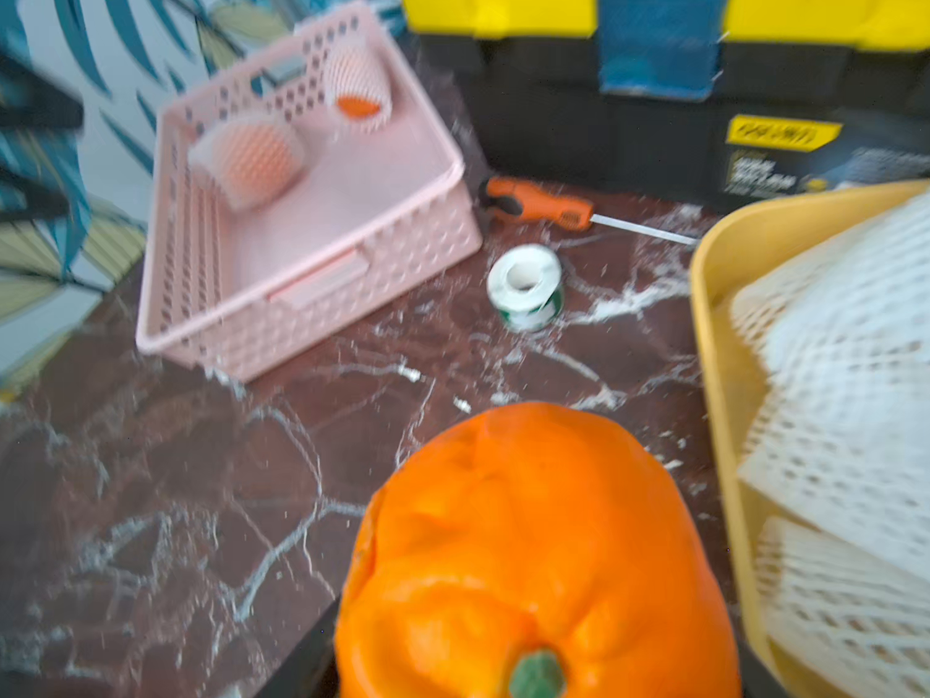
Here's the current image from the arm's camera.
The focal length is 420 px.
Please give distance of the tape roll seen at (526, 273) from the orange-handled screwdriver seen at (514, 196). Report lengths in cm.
7.2 cm
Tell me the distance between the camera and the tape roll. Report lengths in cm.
31.1 cm
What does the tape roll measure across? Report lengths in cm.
5.4 cm
